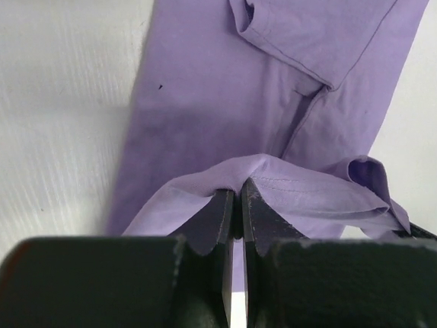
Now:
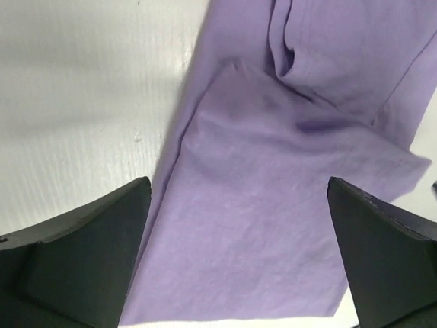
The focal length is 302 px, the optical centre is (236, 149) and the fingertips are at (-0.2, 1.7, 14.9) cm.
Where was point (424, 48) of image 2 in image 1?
[393, 5]
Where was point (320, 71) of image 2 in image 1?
[284, 27]
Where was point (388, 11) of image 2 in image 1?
out of view
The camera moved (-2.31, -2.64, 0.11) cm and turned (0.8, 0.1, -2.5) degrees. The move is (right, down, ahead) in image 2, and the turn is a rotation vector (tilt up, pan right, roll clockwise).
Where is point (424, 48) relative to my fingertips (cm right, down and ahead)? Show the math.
Same point in image 1: (393, 5)
Lens distortion: small
Without the rotation = (393, 5) rotated by (-0.8, -0.1, 2.5) degrees = (397, 17)
Shift in y = 17 - 48 = -31 px
Pixels from centre = 17 - 149 = -132 px
Depth = (focal length × move down - pixels from centre × move ahead) / shift = (302 × (-2.64) - (-132) × 0.11) / (-31) = (-797.28 - (-14.52)) / (-31) = -782.76 / (-31) = 25.3 cm
Right of the camera ≈ 16.1 cm
Down from the camera ≈ -8.5 cm
Offset = (right, down, depth) - fingertips = (16.1, -8.5, 25.3) - (-0.2, 1.7, 14.9) = (16.3, -10.2, 10.4) cm
Would closing now pinch that exact spot? no
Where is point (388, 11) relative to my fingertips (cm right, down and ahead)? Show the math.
Same point in image 1: out of view, so can't triangulate
Estimated depth ≈ 23.1 cm
Right of the camera ≈ 11.8 cm
Down from the camera ≈ -10.7 cm
Offset = (right, down, depth) - fingertips = (11.8, -10.7, 23.1) - (-0.2, 1.7, 14.9) = (12.0, -12.4, 8.2) cm
Would closing now pinch that exact spot? no
